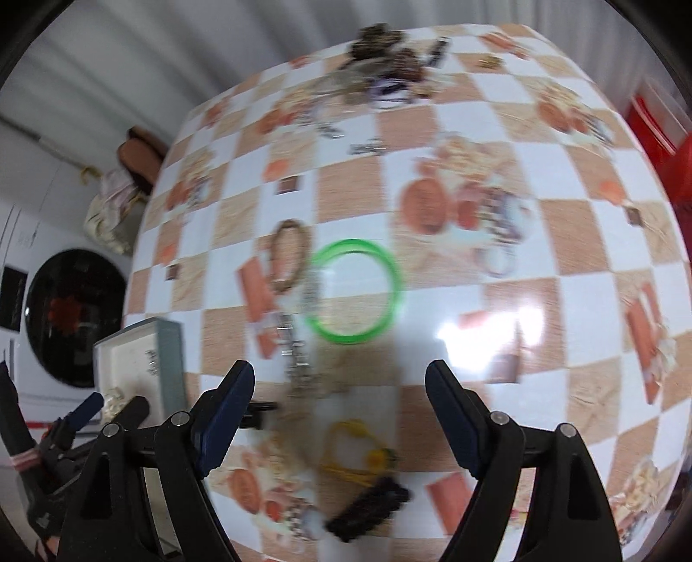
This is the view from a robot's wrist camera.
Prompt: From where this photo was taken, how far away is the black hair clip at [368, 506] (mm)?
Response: 152mm

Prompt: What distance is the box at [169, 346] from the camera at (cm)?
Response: 23.2cm

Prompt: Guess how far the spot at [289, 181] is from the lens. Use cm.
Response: 25.1cm

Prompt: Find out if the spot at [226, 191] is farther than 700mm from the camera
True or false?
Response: false

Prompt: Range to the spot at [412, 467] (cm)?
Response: 15.5cm

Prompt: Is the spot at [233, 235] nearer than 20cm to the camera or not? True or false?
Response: false

